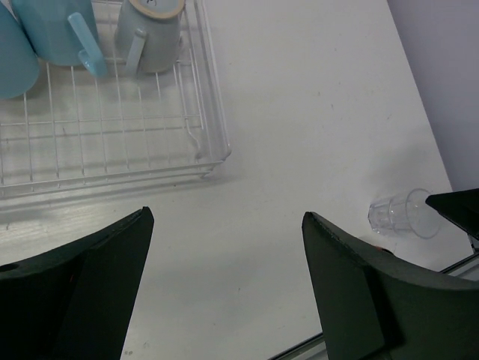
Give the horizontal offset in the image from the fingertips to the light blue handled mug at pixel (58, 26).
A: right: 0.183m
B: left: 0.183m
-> B
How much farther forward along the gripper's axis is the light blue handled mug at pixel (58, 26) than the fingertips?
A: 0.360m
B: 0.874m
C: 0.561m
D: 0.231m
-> D
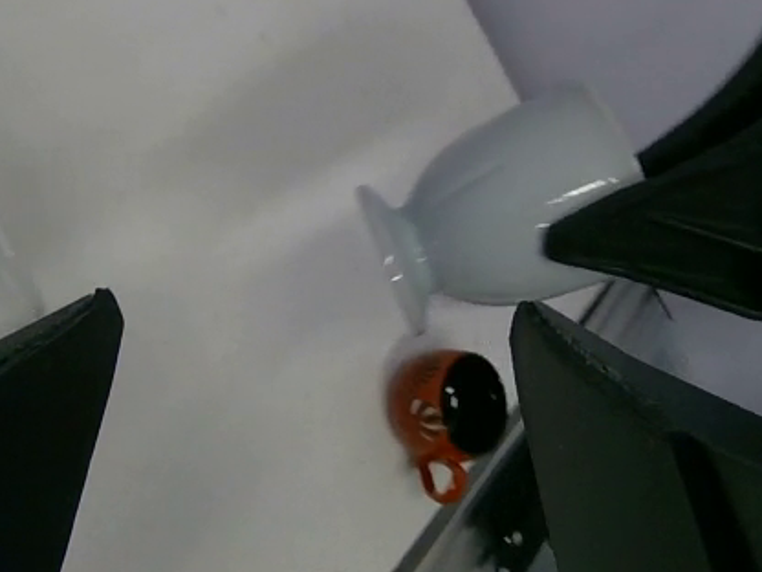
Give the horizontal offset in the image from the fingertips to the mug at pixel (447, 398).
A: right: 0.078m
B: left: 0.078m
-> A
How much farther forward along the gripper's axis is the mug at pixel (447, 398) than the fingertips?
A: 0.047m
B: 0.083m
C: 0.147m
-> C
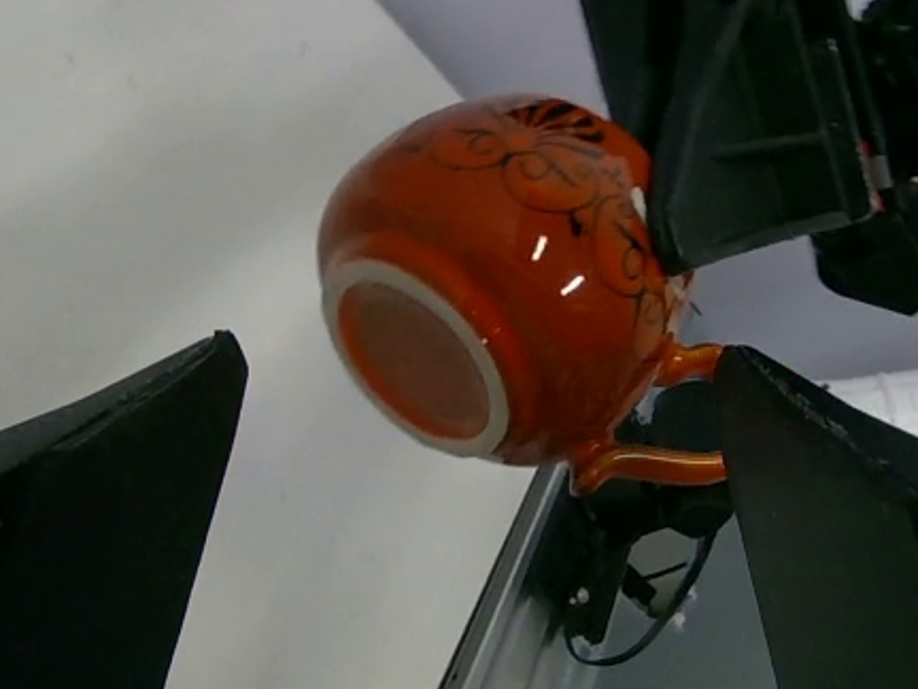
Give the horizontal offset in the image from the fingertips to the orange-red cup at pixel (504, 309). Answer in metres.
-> Right: 0.005m.
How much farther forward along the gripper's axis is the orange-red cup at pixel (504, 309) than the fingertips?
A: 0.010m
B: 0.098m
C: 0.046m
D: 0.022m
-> A
